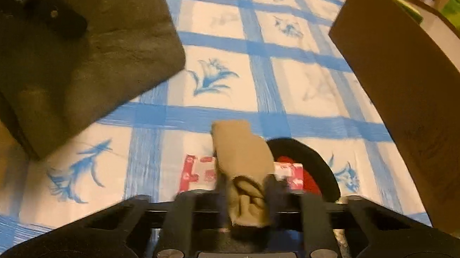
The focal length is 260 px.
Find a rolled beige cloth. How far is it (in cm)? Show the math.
Location: (244, 155)
Edge pixels: (217, 177), (274, 170)
Size in the image = √((274 - 217)² + (177 - 170)²) = 57 px
Actual size ≈ 3.0 cm
Distance = focal length · actual size / size in the image = 260 · 3.0 / 57 = 13.7 cm
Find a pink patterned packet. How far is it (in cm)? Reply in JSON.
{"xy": [197, 169], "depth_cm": 18.4}
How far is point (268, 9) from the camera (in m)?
0.38
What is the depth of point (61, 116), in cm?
15.8
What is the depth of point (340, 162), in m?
0.23
